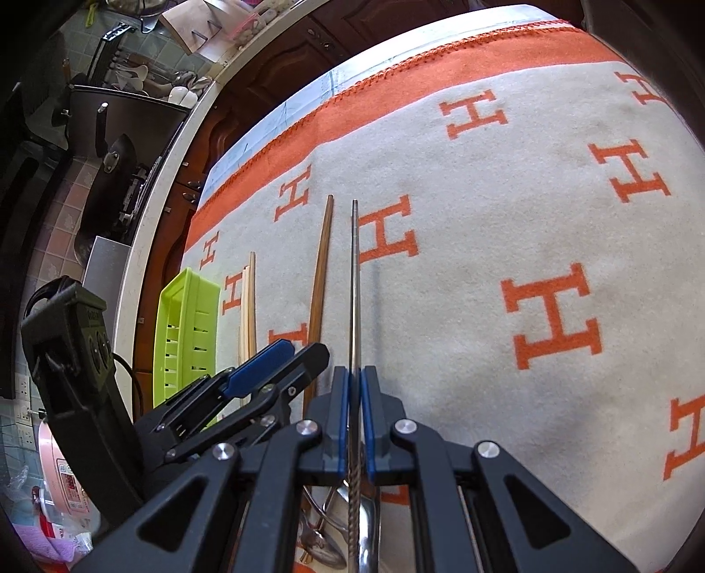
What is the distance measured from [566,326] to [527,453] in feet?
0.20

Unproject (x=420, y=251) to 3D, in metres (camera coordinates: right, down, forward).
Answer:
(0.038, -0.030, 0.150)

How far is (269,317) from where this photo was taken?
217 mm

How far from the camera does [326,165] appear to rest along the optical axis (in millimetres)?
217

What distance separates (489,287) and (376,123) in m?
0.17

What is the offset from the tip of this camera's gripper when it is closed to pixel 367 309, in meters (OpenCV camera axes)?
(0.007, -0.033, 0.033)

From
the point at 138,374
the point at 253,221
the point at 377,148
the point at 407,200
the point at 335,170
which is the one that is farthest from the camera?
the point at 138,374

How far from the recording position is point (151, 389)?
38.0 cm

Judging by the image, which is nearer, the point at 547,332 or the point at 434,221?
the point at 547,332

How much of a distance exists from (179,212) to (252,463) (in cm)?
58.9

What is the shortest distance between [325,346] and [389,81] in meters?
0.26

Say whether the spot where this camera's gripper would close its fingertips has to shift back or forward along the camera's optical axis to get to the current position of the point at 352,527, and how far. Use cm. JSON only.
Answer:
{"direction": "back", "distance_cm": 4.2}

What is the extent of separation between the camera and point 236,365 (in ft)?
0.76

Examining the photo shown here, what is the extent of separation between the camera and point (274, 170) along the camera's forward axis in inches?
10.75

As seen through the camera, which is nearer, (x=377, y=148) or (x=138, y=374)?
(x=377, y=148)

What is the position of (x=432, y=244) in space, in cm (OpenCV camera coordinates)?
(4.5, -3.4, 14.7)

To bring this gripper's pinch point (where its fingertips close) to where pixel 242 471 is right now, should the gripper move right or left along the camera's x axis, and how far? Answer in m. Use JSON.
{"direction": "left", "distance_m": 0.034}

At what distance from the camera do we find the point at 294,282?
8.15 inches

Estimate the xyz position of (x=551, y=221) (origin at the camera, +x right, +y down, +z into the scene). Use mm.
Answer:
(102, -42, 107)

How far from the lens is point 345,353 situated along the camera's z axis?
16.5 centimetres

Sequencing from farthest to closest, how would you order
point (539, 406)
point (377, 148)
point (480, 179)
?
point (377, 148), point (480, 179), point (539, 406)

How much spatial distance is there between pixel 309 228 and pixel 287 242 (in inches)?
1.01

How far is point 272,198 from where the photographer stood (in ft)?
0.85

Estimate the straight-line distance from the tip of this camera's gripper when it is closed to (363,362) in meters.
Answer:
0.03

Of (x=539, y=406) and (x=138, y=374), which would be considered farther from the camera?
(x=138, y=374)

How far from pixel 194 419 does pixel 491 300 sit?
0.592ft

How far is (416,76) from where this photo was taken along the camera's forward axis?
0.602ft
